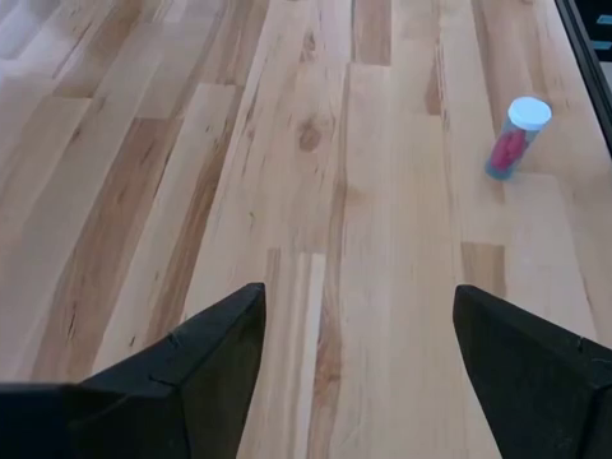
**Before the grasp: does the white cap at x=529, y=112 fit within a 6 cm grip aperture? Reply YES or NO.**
YES

